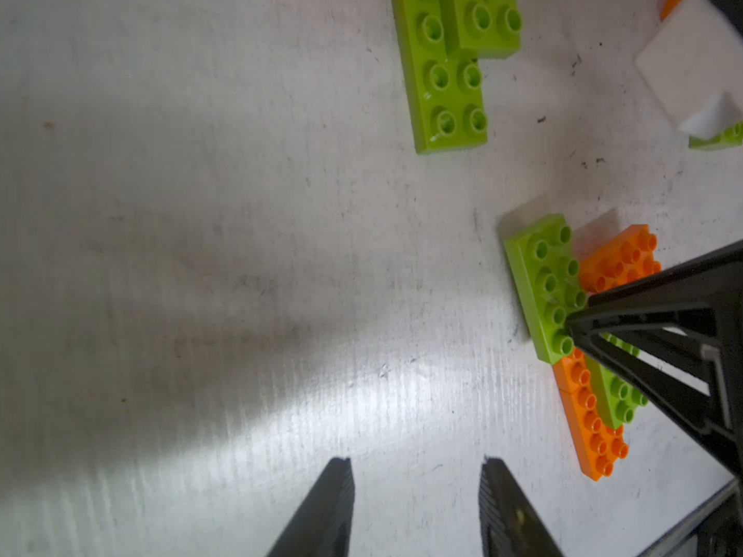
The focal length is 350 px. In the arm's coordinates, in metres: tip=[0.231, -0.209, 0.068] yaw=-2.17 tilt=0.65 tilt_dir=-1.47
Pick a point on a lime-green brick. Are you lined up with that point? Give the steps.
Lime-green brick: pixel (441, 72)
Where the gripper would land if lowered vertically: (348, 402)
Gap right in the picture ≈ 0.034 m
Gap up in the picture ≈ 0.124 m
Picture right, in the arm's axes = (cos(yaw), sin(yaw)) = (cos(-2.17), sin(-2.17)) = (-0.564, -0.826)
Picture up, in the arm's axes = (-sin(yaw), cos(yaw)) = (0.826, -0.564)
Move = gap right · picture right + gap up · picture up = 0.034 · (-0.564, -0.826) + 0.124 · (0.826, -0.564) = (0.083, -0.098) m
Goal = tip + move = (0.231, -0.209) + (0.083, -0.098) = (0.314, -0.307) m
Length of the move = √(0.083² + (-0.098)²) = 0.128 m
Lined up (within 0.02 m)? 0.128 ≥ 0.02, so no
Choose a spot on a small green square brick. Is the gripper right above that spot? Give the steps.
Small green square brick: pixel (538, 251)
Where the gripper would land if lowered vertically: (348, 402)
Gap right in the picture ≈ 0.086 m
Gap up in the picture ≈ 0.059 m
Picture right, in the arm's axes = (cos(yaw), sin(yaw)) = (cos(-2.17), sin(-2.17)) = (-0.564, -0.826)
Picture up, in the arm's axes = (-sin(yaw), cos(yaw)) = (0.826, -0.564)
Move = gap right · picture right + gap up · picture up = 0.086 · (-0.564, -0.826) + 0.059 · (0.826, -0.564) = (0.000, -0.104) m
Goal = tip + move = (0.231, -0.209) + (0.000, -0.104) = (0.231, -0.313) m
Length of the move = √(0.000² + (-0.104)²) = 0.104 m
Lined up (within 0.02 m)? 0.104 ≥ 0.02, so no
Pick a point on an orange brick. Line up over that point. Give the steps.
Orange brick: pixel (600, 445)
Where the gripper would land if lowered vertically: (348, 402)
Gap right in the picture ≈ 0.147 m
Gap up in the picture ≈ -0.049 m
Picture right, in the arm's axes = (cos(yaw), sin(yaw)) = (cos(-2.17), sin(-2.17)) = (-0.564, -0.826)
Picture up, in the arm's axes = (-sin(yaw), cos(yaw)) = (0.826, -0.564)
Move = gap right · picture right + gap up · picture up = 0.147 · (-0.564, -0.826) + (-0.049) · (0.826, -0.564) = (-0.123, -0.094) m
Goal = tip + move = (0.231, -0.209) + (-0.123, -0.094) = (0.108, -0.303) m
Length of the move = √((-0.123)² + (-0.094)²) = 0.155 m
Lined up to begin with (within 0.02 m)? 0.155 ≥ 0.02, so no
